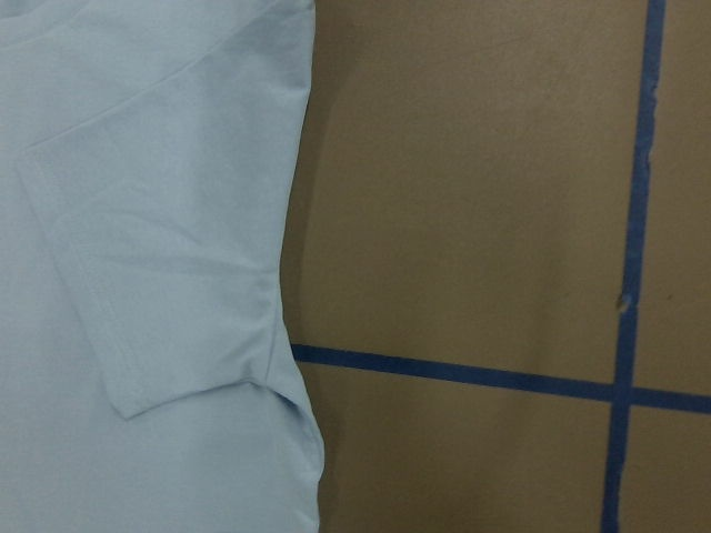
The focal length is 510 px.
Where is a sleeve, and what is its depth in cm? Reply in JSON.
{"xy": [159, 199], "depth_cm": 31.5}
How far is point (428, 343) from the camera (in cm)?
29.5
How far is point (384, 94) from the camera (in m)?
0.31
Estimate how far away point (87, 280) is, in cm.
31.3
